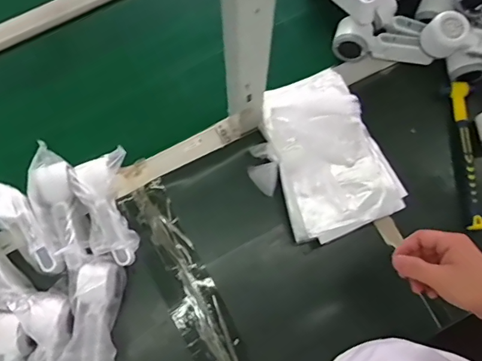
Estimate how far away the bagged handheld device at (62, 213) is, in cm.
70.1
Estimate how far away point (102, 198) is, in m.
0.675
